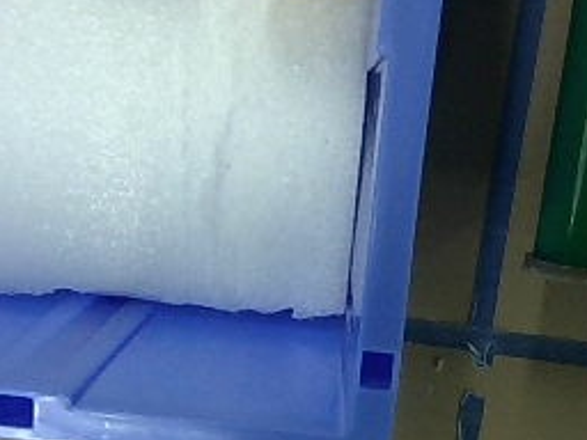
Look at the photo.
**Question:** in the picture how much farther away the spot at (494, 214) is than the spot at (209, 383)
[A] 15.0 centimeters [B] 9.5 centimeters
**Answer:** [B]

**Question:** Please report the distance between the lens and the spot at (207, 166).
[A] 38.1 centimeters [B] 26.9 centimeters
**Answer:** [A]

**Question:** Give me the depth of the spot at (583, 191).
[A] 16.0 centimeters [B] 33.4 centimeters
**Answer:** [B]

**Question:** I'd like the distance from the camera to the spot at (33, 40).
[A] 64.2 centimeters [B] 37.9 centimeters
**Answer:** [B]

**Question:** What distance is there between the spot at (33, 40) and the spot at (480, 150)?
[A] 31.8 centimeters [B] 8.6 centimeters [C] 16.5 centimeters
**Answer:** [C]

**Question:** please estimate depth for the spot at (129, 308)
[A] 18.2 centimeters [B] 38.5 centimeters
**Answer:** [B]

